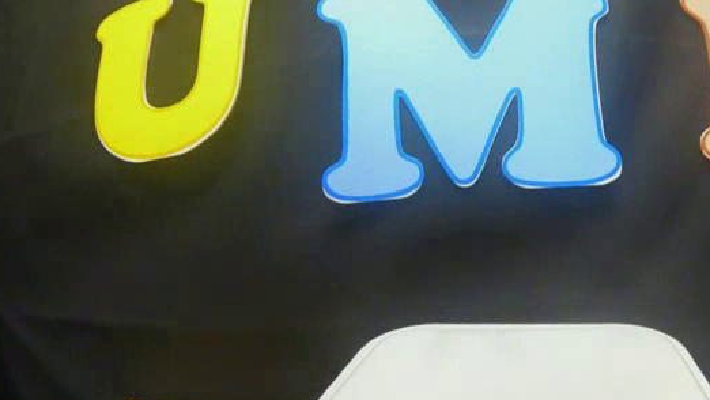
Where along the depth axis is the spot at (694, 104), counting from the camera?
38.7 cm
Where along the depth axis is the spot at (580, 143), counting from the camera?
41.5 cm
Where along the depth axis is the spot at (234, 210), counting from the camera?
51.2 cm
Where along the depth axis is the spot at (151, 176), counting from the camera?
53.8 cm
Where along the depth axis is the spot at (512, 280), counting from the camera?
44.4 cm
Where along the depth axis is the spot at (582, 83), counting from the camera?
40.9 cm
The spot at (697, 344) is how far from the camera?
39.7 cm
How long would a straight line from the spot at (580, 143) to the spot at (234, 210) be?
40.0 cm
